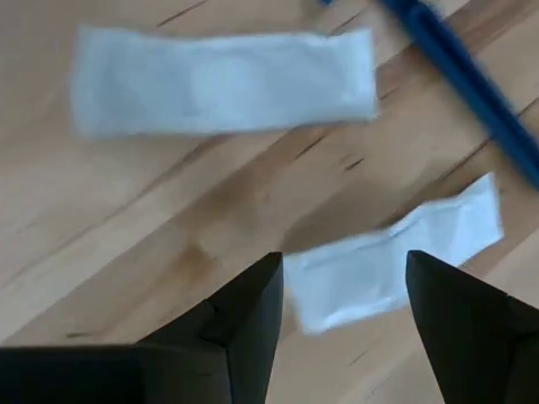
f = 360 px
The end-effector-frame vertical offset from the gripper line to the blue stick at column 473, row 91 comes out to 2 in up.
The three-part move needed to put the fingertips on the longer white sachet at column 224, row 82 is 1 in left, 2 in up and 1 in forward.
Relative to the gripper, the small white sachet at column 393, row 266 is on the right.
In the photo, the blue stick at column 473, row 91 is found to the right of the gripper.
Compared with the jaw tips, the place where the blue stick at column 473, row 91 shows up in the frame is higher.
